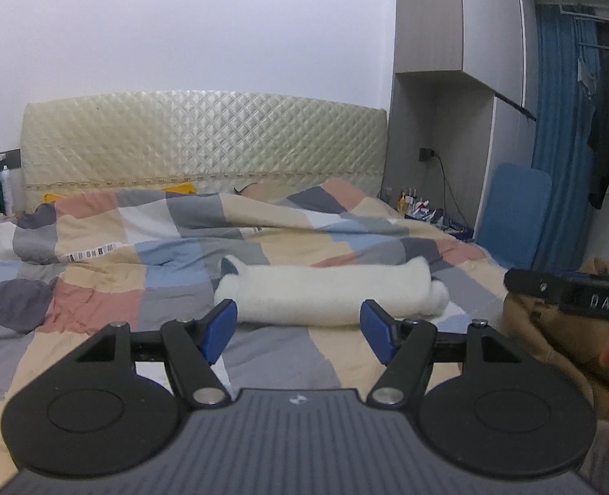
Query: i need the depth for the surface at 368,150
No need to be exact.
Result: Around 154 cm.
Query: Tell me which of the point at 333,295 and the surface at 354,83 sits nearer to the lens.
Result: The point at 333,295 is in front.
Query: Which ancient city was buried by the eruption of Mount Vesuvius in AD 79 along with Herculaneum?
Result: Pompeii
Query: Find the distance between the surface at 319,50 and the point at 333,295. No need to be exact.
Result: Straight line: 134 cm.
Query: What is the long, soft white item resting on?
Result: It is resting on the patchwork bedding.
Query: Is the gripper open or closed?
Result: The gripper is open.
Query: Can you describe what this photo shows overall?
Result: This is a bedroom with a large bed covered in multicoloured patchwork bedding, and a quilted cream headboard against a pale wall. A long, soft white item lies on the bed, and grey cabinets and a blue curtain are on the right. A black gripper with blue-tipped fingers fills the lower part of the view.
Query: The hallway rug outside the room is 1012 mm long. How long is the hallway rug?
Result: 1012 mm
